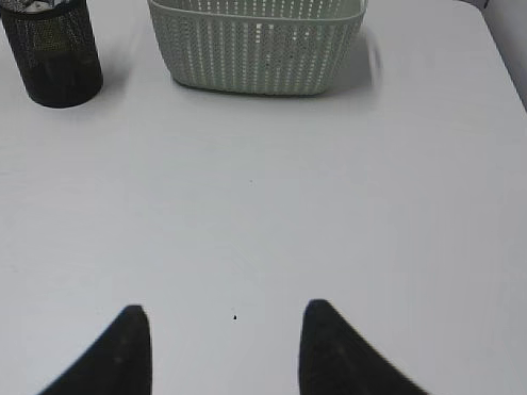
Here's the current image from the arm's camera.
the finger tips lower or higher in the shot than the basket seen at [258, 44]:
lower
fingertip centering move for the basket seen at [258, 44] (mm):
right by 35, up by 35
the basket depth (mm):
478
